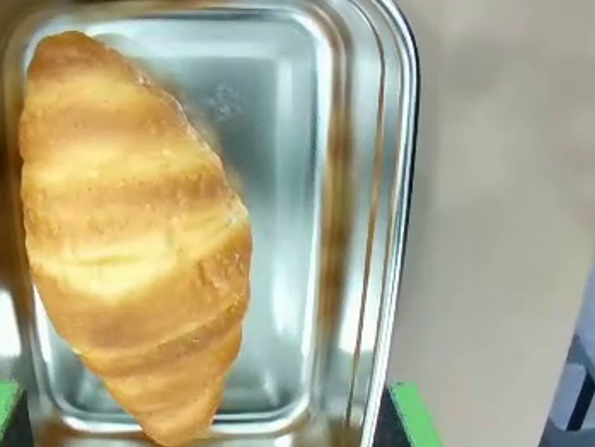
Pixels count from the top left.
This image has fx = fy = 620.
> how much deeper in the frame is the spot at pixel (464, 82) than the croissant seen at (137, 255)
5.0 centimeters
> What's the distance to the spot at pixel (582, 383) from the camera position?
130.6 centimeters
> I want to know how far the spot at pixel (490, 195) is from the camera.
22.7 centimeters
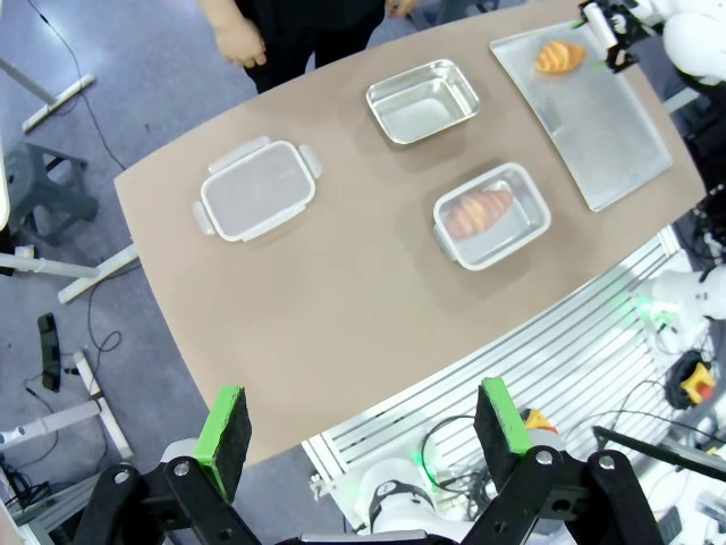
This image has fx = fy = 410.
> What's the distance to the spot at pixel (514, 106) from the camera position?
73.2 centimeters
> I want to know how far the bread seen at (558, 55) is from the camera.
70.3 centimeters
